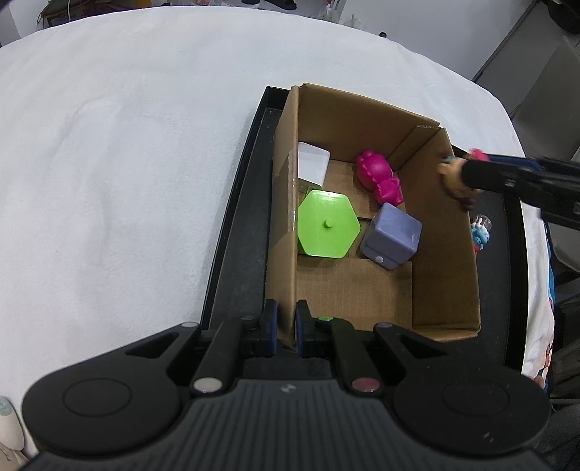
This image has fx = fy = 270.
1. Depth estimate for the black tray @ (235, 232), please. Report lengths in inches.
9.7
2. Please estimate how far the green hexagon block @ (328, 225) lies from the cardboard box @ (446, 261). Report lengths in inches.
4.5
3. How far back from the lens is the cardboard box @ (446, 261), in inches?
8.4
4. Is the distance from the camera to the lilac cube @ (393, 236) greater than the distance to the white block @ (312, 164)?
No
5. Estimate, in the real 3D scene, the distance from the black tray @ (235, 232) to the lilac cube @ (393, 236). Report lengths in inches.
5.5
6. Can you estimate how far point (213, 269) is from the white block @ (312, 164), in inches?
5.3
